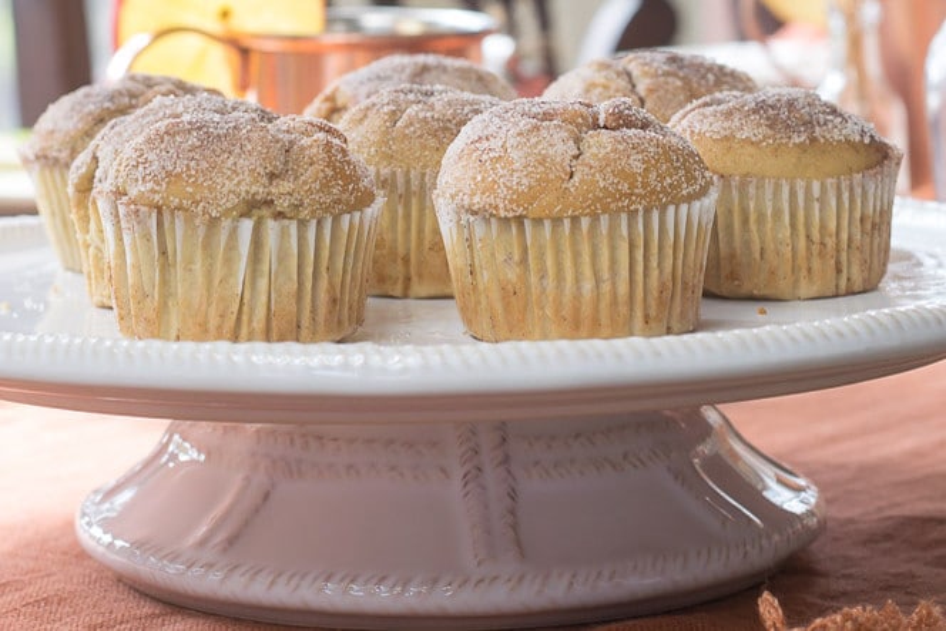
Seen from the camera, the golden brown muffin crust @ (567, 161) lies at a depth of 621 mm.
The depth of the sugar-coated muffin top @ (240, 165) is 620 mm.
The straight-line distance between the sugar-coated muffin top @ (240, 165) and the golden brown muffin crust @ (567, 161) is 82 mm.
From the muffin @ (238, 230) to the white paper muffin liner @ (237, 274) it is 13 mm.
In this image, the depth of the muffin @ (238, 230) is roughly 622 mm.
